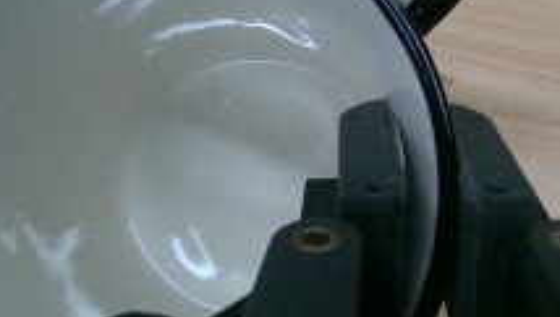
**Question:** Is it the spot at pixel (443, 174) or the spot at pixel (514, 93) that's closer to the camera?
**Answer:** the spot at pixel (443, 174)

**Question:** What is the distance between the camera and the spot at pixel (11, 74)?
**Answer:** 101 mm

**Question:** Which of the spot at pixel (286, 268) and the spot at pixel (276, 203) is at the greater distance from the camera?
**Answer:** the spot at pixel (276, 203)

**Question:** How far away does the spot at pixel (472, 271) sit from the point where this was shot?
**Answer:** 74 mm

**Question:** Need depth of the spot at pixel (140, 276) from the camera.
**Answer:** 129 mm

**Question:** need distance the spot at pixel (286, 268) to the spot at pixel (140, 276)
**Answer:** 71 mm

